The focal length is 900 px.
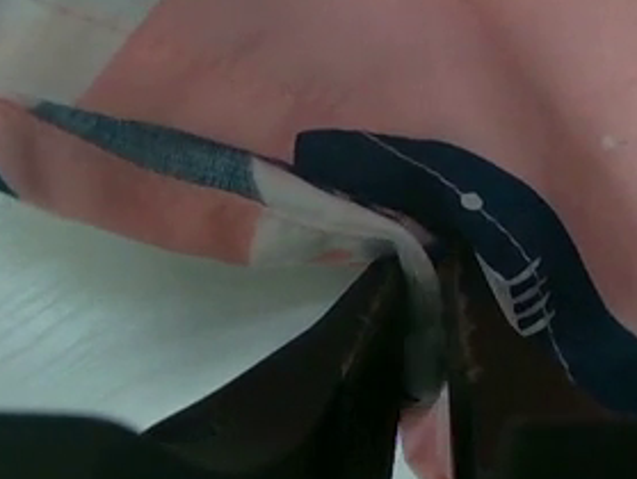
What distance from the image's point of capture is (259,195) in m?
0.131

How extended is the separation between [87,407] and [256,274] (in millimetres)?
33

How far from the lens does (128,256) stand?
0.133m

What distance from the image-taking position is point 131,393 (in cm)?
14.5

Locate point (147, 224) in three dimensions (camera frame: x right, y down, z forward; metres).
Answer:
(-0.024, -0.003, 0.128)

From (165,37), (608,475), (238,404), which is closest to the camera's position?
(608,475)

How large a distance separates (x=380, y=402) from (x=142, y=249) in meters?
0.046

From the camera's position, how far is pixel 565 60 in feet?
0.437

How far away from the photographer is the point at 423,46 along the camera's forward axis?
0.422 ft

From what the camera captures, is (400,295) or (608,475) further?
(400,295)

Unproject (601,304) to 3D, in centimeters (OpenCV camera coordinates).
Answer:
(5.1, 1.2, 15.8)

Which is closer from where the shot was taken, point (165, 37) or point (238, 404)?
point (238, 404)

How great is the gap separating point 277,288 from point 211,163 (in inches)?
1.01

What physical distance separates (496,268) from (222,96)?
0.054 metres

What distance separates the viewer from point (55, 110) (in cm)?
11.8

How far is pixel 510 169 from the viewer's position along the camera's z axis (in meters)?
0.142

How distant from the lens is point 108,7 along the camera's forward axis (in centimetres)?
11.4

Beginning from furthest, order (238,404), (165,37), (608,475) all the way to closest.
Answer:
(165,37) → (238,404) → (608,475)

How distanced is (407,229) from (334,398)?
5.5 cm

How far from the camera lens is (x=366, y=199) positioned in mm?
135

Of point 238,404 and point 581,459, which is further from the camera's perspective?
point 238,404

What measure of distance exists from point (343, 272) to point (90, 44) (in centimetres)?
5.2

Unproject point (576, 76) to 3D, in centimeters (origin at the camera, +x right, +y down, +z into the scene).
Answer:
(4.0, -2.6, 13.5)
